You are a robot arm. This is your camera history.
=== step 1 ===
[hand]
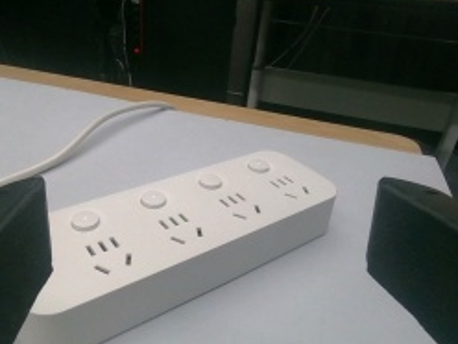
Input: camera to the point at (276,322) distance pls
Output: 20.8 centimeters.
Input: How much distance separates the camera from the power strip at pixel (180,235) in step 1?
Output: 20.8 centimeters.
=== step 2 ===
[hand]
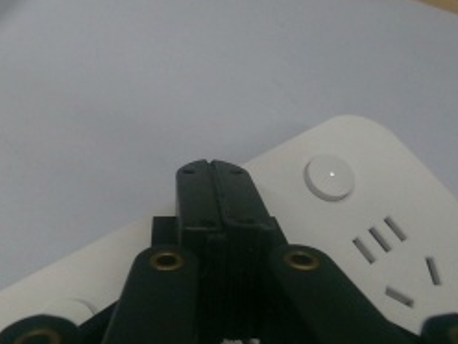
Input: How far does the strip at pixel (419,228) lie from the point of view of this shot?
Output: 12.7 centimeters.
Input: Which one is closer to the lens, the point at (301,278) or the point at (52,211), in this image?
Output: The point at (301,278).
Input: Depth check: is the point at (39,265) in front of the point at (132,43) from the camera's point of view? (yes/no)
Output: Yes.
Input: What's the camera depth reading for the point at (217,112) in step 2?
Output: 16.8 centimeters.
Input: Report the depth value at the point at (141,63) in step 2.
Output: 17.1 centimeters.
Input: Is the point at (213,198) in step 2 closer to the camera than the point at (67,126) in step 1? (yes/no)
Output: Yes.
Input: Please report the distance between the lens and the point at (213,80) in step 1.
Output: 197.6 centimeters.
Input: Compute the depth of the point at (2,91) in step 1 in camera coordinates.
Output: 43.3 centimeters.
